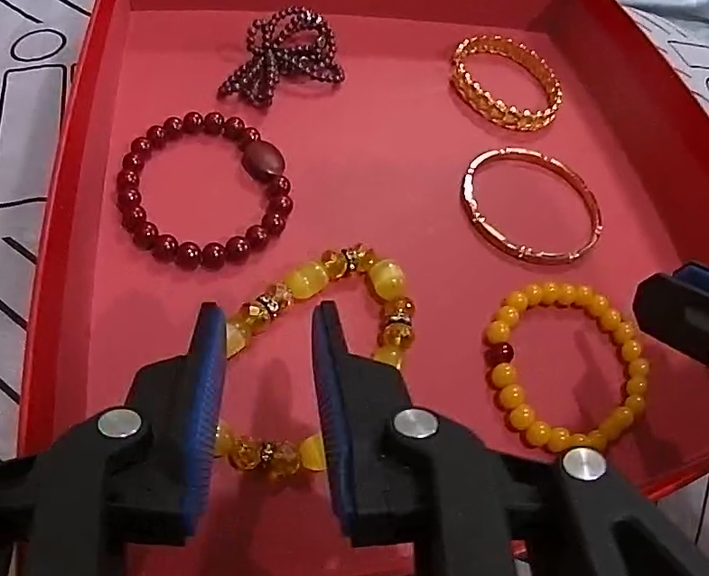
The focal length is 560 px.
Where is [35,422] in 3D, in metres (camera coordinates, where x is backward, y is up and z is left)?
(-0.094, -0.029, 0.060)

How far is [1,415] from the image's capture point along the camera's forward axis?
0.131m

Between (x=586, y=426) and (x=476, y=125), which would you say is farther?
(x=476, y=125)

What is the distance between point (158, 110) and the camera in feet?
0.633

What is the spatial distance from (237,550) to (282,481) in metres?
0.022

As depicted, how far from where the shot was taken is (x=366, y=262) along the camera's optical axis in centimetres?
17.7

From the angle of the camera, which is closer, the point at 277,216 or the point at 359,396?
the point at 359,396

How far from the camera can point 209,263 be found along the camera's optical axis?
16.7 cm

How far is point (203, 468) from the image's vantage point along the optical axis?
0.259 ft

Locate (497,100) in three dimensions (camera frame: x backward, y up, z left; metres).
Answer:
(-0.226, 0.078, -0.064)

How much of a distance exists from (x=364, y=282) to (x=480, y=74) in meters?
0.134

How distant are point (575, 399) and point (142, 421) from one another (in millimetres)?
143

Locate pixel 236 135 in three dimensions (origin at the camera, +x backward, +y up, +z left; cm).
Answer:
(-19.4, 5.5, 4.3)

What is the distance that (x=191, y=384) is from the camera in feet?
0.305

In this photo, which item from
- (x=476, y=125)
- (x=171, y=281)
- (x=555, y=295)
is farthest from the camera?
(x=476, y=125)

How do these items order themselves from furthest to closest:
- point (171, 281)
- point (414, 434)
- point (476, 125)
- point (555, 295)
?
point (476, 125)
point (555, 295)
point (171, 281)
point (414, 434)

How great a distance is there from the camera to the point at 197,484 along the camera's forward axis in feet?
0.245

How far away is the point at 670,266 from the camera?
21.3 centimetres

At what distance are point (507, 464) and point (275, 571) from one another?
0.078m

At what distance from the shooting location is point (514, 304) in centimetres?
18.2

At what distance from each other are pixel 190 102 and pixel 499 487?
0.181 metres

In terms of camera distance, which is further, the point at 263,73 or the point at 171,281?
the point at 263,73

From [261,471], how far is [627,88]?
0.232 meters
